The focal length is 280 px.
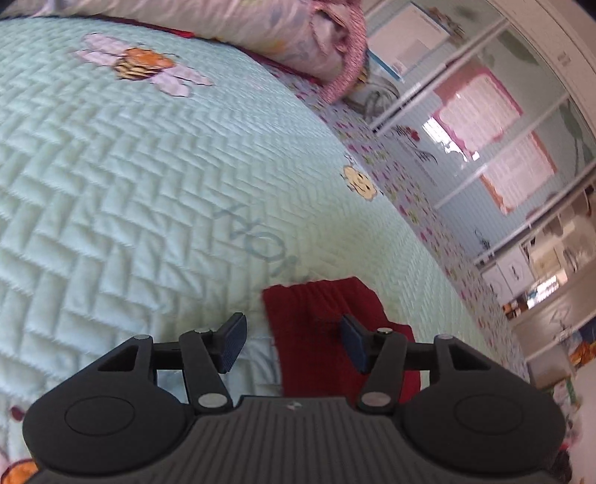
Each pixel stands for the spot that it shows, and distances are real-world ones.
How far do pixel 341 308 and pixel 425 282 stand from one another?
278mm

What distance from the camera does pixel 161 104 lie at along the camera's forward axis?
208mm

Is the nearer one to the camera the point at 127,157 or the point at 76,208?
the point at 76,208

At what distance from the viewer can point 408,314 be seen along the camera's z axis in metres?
0.293

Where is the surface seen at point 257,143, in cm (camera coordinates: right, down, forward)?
(-3.9, -11.8, 28.2)

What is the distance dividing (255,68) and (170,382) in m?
0.567

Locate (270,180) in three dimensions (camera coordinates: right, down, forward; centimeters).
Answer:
(-2.1, -6.8, 25.6)

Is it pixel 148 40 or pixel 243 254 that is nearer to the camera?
pixel 243 254

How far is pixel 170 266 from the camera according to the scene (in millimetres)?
139

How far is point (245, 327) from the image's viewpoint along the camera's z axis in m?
0.137

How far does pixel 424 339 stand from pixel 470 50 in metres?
2.100

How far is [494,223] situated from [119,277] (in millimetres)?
2189

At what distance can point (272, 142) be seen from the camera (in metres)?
0.308

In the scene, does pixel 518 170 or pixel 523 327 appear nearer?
pixel 518 170

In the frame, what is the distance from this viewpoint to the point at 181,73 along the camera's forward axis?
262 millimetres

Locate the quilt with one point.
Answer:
[148, 186]

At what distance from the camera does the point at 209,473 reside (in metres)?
0.037

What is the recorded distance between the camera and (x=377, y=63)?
5.259 feet
